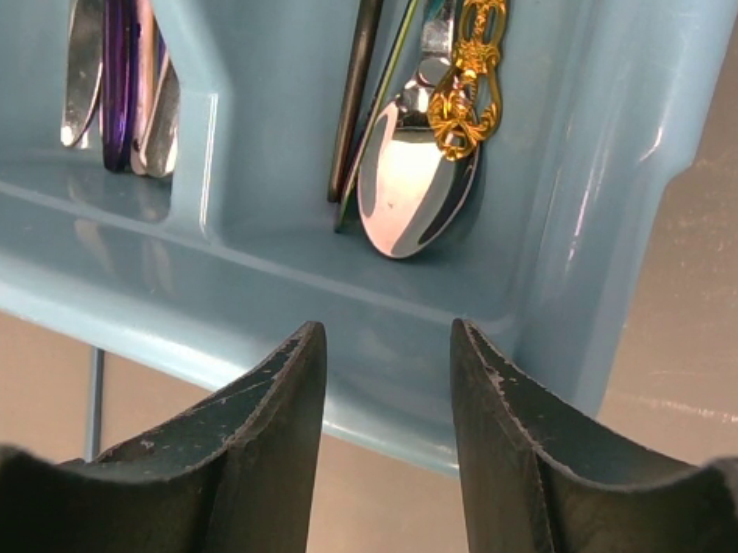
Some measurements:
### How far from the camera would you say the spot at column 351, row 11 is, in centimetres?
Somewhere near 20.9 cm.

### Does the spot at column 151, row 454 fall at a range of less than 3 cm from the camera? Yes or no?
no

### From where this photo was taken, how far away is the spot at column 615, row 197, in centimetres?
It's about 12.9 cm away.

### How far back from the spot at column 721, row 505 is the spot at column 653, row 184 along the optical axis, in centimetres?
I'd say 9.1 cm.

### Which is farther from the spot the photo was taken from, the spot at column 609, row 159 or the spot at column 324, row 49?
The spot at column 324, row 49 is further.

